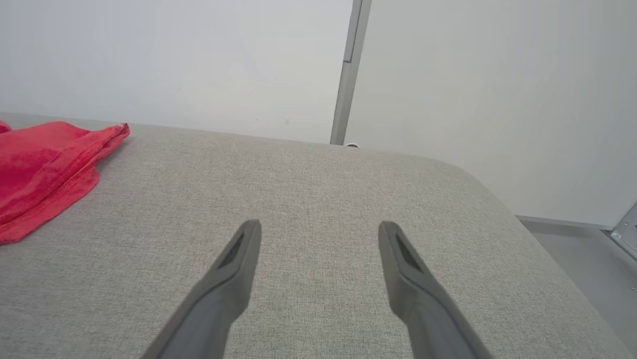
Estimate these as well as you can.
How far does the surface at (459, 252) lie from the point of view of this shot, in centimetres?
28.6
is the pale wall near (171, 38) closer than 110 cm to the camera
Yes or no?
yes
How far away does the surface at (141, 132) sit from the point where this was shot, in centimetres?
38.3
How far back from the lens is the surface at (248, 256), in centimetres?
9.2
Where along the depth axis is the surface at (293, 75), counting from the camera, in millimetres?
595
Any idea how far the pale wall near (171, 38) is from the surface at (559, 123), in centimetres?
85.8
